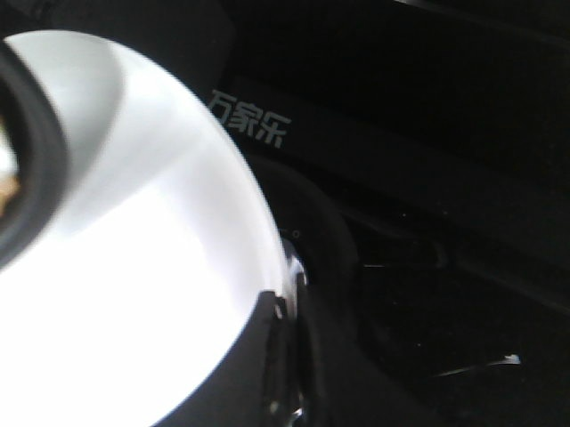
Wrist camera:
**depth from camera for the spot at (156, 339)
Use cm.**
roughly 14.5 centimetres

**For this image, determine the depth of the spot at (221, 277). Use cm.**
roughly 13.8 centimetres

**Estimate depth: the spot at (265, 172). Use cm.**
roughly 22.5 centimetres

**Find the distance between the spot at (354, 275) and the camera. Use cm.**
roughly 21.2 centimetres

**Guess how far the spot at (177, 320) is from the lens. Use cm.**
roughly 14.3 centimetres

